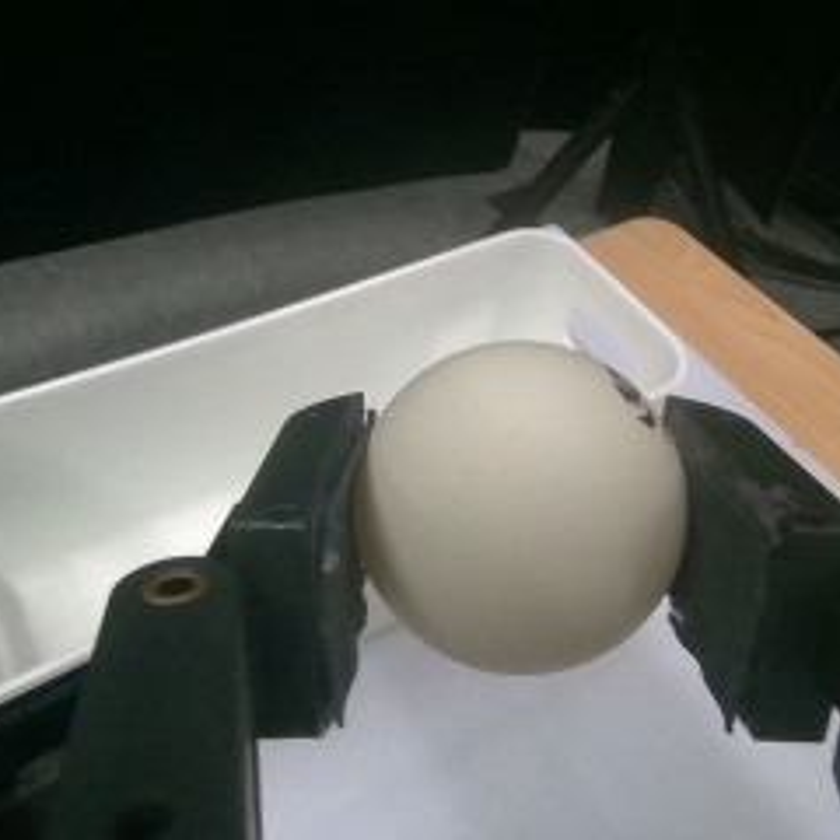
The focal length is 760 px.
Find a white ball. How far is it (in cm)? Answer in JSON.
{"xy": [523, 474], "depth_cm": 8.1}
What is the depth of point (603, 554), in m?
0.081
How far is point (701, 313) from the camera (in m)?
0.469
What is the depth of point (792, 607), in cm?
7.1
